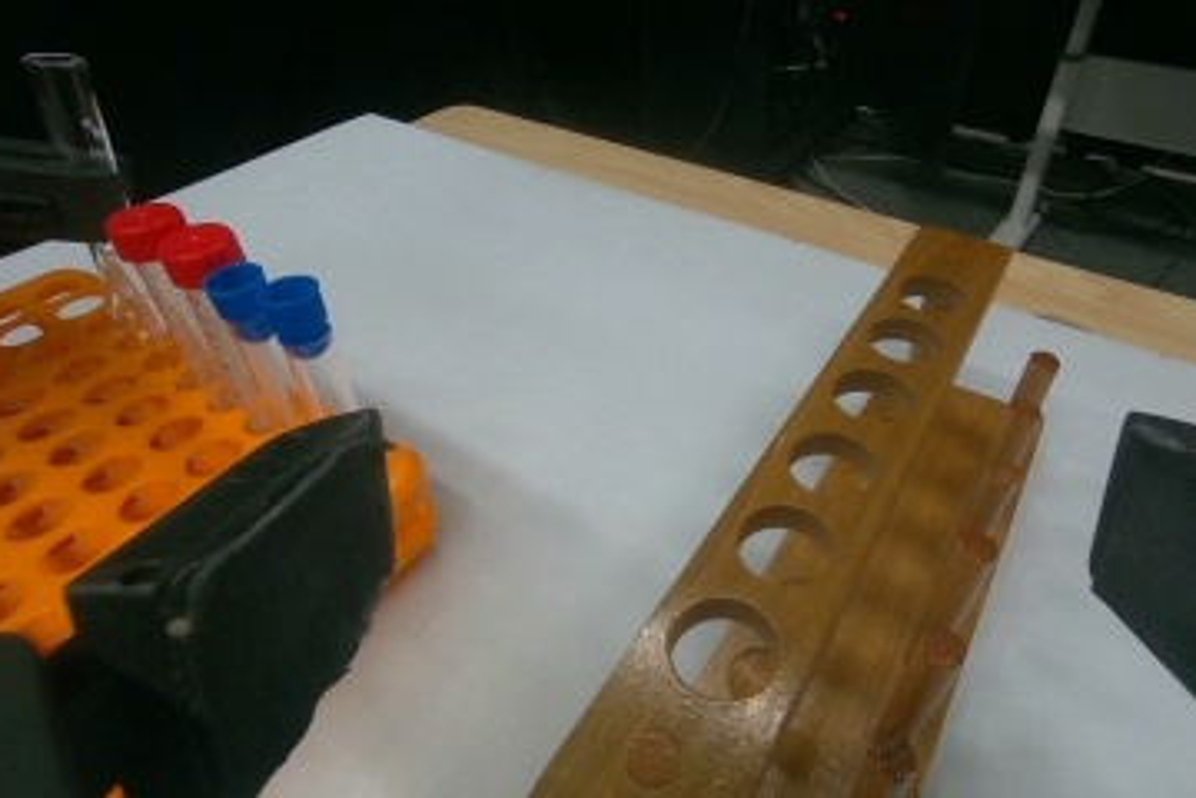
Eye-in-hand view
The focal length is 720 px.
Question: Before I do anything, I need to know how wide the blue cap located at column 294, row 304 is. Roughly is fine.
Answer: 13 mm

Question: What is the longest measurement of the blue cap located at column 294, row 304? Roughly is fine.
Answer: 22 mm

Question: What's the distance from my viewpoint to the blue cap located at column 294, row 304? Roughly is fine.
Answer: 191 mm

